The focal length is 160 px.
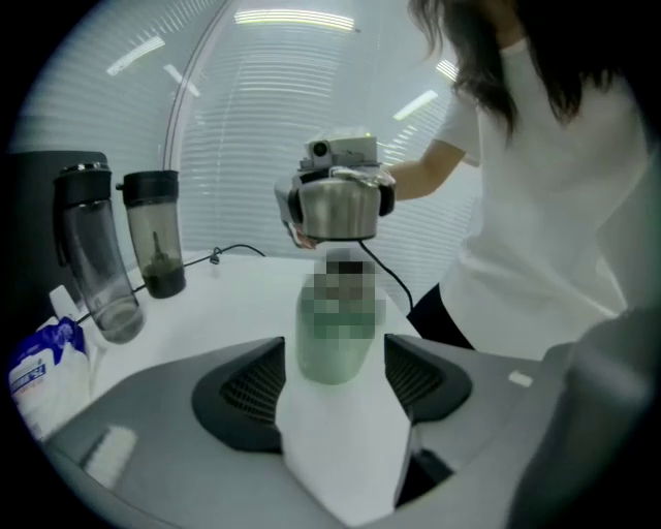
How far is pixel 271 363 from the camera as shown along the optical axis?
0.229 feet

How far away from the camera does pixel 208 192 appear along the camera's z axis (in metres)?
0.366

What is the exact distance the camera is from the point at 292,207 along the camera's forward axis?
0.291 feet

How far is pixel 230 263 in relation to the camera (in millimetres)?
333

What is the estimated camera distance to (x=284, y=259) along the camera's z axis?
0.408m

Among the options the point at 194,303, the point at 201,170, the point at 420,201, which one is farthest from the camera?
the point at 420,201

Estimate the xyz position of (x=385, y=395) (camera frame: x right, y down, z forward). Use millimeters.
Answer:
(54, 137, 126)

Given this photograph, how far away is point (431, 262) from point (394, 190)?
603 millimetres

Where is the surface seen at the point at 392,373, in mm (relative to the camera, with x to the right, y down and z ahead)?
(34, 63, 73)

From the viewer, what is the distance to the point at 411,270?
565 mm

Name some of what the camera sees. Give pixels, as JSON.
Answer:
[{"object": "pale green bottle", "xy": [333, 347]}]

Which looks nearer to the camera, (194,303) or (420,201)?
(194,303)

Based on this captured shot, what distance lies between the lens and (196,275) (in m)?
0.262

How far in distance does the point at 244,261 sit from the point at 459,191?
0.764 m

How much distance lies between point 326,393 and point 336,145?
0.270 m

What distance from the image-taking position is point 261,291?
26.2 cm

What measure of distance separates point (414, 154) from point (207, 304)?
2.106ft

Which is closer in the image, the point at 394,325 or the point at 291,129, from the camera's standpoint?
the point at 394,325
